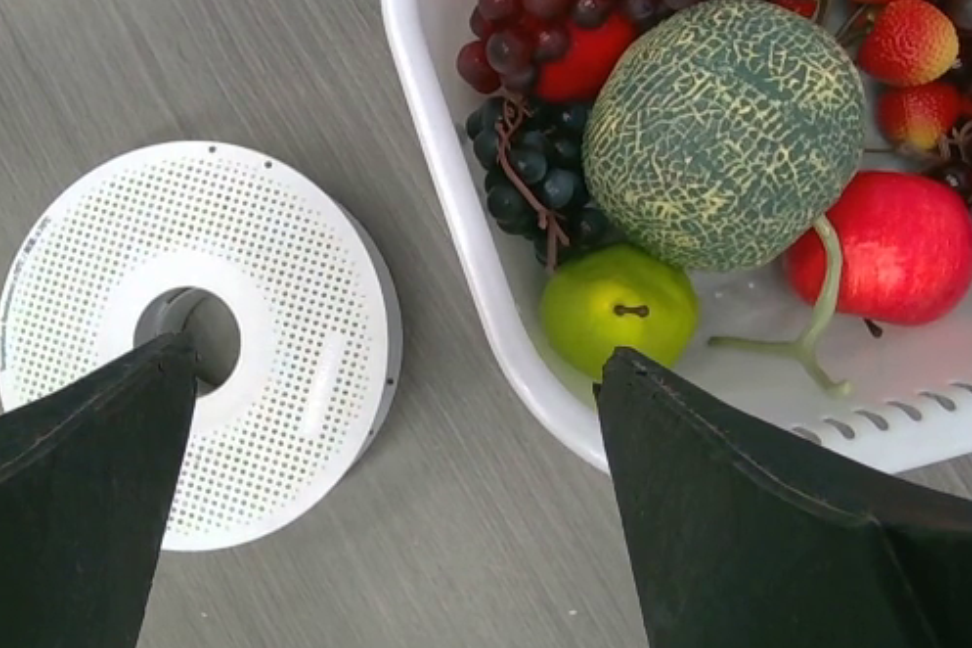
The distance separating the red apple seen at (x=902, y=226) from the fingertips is 288 millimetres.
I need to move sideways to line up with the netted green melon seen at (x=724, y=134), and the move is 126 millimetres right.
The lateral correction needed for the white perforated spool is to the left.
